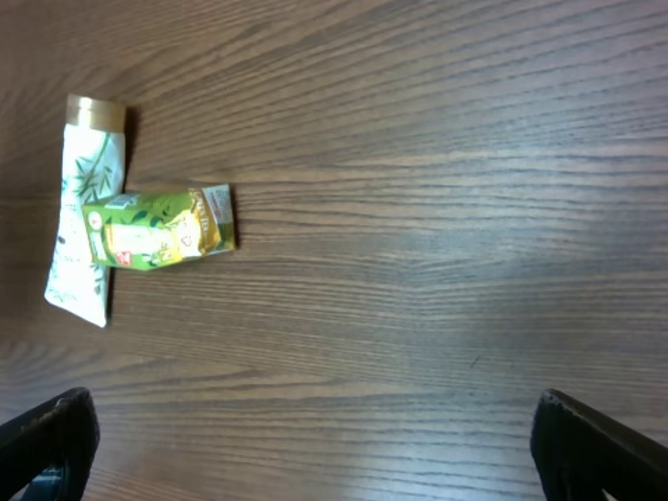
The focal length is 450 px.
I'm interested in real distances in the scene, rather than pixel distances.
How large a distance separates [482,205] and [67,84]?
16.65 inches

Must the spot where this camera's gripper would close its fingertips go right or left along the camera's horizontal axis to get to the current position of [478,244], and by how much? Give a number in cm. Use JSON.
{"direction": "right", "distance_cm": 10.0}

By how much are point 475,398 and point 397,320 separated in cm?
7.3

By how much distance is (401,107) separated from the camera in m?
0.320

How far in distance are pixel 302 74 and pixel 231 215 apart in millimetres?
124

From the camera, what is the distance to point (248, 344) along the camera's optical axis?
0.375 metres

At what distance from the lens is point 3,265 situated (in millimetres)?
496

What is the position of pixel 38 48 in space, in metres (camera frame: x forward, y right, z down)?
(0.462, -0.317, -0.217)

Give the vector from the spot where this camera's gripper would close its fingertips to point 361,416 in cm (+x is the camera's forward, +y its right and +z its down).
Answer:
(24.5, 2.5, 9.0)

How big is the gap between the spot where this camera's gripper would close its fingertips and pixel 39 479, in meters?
0.051

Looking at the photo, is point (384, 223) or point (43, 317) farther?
point (43, 317)

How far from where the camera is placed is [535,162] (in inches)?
11.42

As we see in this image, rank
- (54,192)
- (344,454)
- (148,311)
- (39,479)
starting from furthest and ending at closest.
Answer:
(54,192) → (148,311) → (344,454) → (39,479)

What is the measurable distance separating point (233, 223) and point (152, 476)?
0.259 meters

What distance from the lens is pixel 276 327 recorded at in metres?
0.364

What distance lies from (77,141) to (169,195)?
0.105m

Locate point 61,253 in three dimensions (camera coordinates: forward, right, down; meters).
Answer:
(0.417, -0.260, 0.003)

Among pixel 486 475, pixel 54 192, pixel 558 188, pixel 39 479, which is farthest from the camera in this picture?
pixel 54 192

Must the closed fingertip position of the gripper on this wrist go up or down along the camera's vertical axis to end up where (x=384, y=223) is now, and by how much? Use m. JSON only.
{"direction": "up", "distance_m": 0.054}

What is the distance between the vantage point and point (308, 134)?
1.142ft

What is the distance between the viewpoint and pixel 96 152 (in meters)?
0.391

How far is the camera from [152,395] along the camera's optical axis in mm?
418

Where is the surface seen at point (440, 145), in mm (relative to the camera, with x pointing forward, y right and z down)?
(312, 72, -72)

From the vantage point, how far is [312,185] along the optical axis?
0.348 metres

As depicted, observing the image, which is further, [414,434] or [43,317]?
[43,317]

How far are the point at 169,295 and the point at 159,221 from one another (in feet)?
0.288

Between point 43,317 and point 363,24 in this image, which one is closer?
point 363,24
